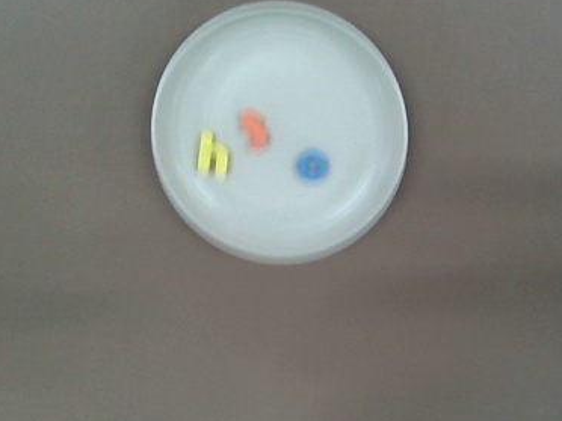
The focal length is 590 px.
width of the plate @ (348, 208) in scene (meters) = 0.197
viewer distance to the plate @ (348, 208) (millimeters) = 488
